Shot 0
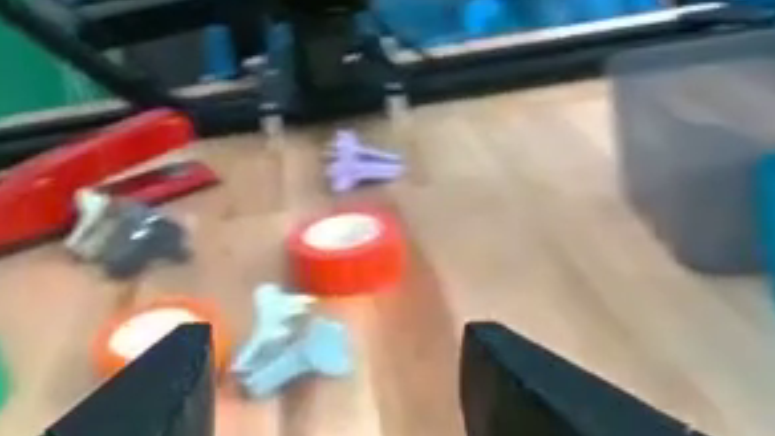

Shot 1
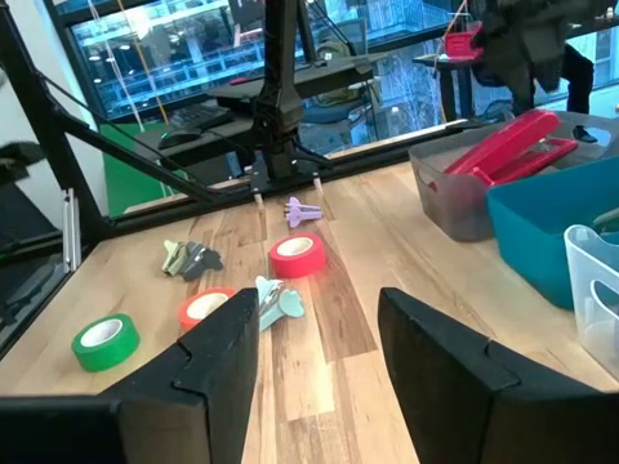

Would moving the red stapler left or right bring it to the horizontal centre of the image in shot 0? right
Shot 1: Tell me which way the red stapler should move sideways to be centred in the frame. left
